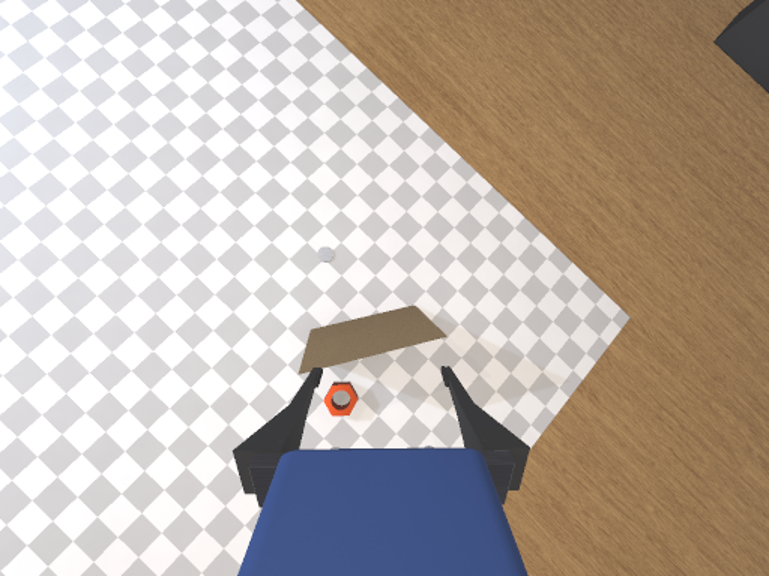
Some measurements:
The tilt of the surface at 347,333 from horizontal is 71 deg.
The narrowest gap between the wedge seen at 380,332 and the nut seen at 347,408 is 3.1cm.
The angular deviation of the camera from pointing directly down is 9 deg.
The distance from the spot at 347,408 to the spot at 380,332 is 9.7cm.
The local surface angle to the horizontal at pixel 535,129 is 0 deg.
